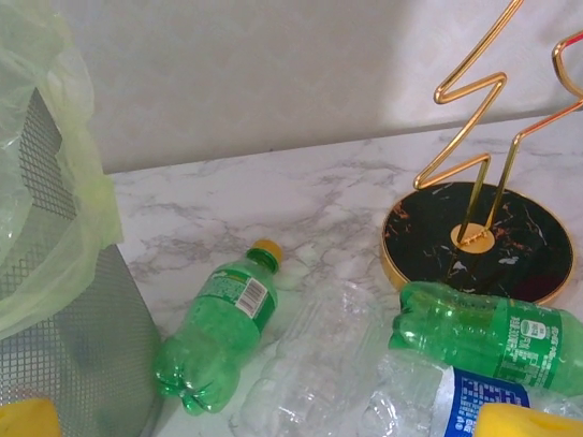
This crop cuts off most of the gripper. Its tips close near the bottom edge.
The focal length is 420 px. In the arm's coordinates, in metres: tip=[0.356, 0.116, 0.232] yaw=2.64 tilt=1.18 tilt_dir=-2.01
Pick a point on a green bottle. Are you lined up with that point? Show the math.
Green bottle: at (198, 364)
Going straight down, the gripper lands: below the picture
Gap right in the picture ≈ -0.072 m
Gap up in the picture ≈ 0.106 m
Picture right, in the arm's axes = (cos(yaw), sin(yaw)) = (cos(2.64), sin(2.64)) = (-0.877, 0.481)
Picture up, in the arm's axes = (-sin(yaw), cos(yaw)) = (-0.481, -0.877)
Move = gap right × picture right + gap up × picture up = -0.072 × (-0.877, 0.481) + 0.106 × (-0.481, -0.877) = (0.012, -0.128) m
Target = tip + move = (0.356, 0.116) + (0.012, -0.128) = (0.368, -0.012) m
Length of the move = √(0.012² + (-0.128)²) = 0.129 m
Lined up (within 0.02 m)? 0.129 ≥ 0.02, so no
